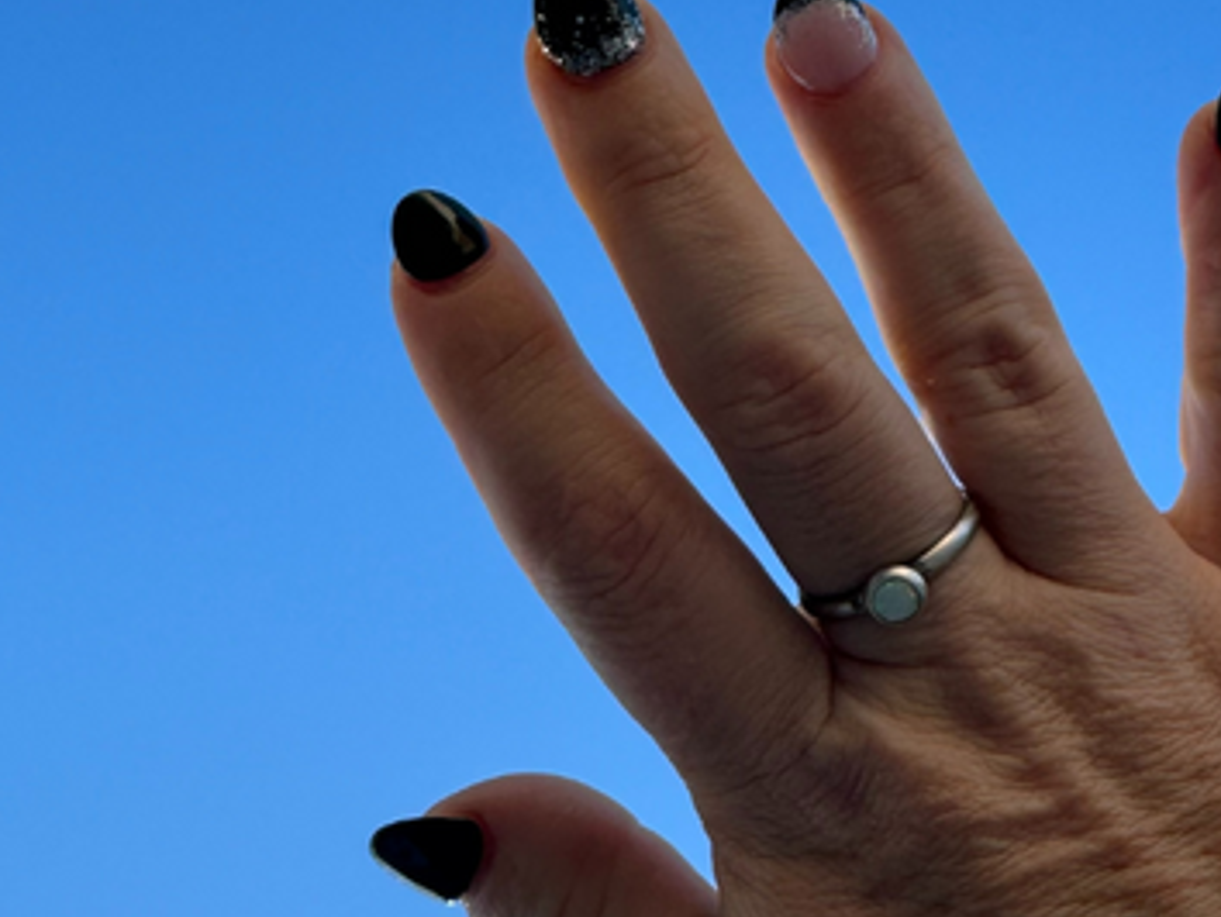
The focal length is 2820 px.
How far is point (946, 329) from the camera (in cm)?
30.7
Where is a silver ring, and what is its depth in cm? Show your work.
Pixel: (901, 580)
Endpoints: (812, 615), (981, 522)
Apparent span = √((981 − 812)² + (615 − 522)²) = 193 px
True span ≈ 2.0 cm
Distance = focal length × true span / apparent span = 2820 × 2.0 / 193 = 29.2 cm
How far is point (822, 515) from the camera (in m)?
0.292
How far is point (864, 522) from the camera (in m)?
0.293
